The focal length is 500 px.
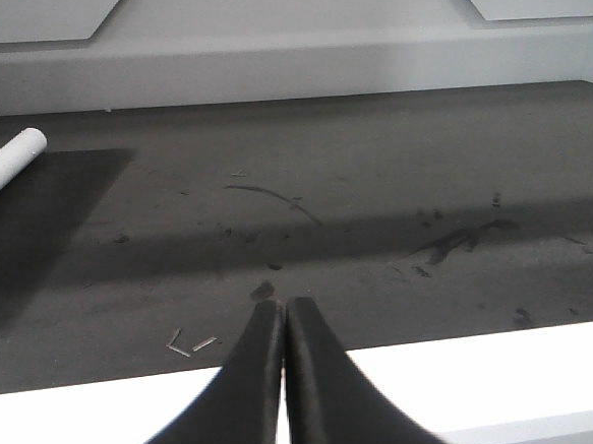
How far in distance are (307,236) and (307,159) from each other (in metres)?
0.214

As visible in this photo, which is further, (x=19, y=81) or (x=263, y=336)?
(x=19, y=81)

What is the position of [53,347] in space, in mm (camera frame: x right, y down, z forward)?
(-173, 90, 360)

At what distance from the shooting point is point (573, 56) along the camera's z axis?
3.411ft

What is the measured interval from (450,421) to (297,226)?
269mm

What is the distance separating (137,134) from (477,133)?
0.528 m

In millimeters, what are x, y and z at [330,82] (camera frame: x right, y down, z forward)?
(66, -274, 982)

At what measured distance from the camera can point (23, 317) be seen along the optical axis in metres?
0.390

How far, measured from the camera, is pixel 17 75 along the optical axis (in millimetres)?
890

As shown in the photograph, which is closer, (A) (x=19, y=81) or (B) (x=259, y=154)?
(B) (x=259, y=154)

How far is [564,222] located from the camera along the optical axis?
51.2 centimetres

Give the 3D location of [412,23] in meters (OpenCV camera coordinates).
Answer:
(0.220, -0.377, 0.954)

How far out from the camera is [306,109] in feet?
2.983

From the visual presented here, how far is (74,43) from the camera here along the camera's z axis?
0.876m

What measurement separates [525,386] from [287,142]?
20.42 inches

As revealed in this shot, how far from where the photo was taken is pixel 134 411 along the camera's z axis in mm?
284

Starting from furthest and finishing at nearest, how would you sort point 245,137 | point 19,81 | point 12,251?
point 19,81
point 245,137
point 12,251

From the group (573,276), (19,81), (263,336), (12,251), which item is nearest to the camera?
(263,336)

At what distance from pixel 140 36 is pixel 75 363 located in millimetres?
705

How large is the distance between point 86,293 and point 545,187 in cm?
49.8

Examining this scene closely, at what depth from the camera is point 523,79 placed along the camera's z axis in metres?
1.046

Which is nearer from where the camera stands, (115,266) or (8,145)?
(115,266)

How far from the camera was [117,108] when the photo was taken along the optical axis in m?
0.939
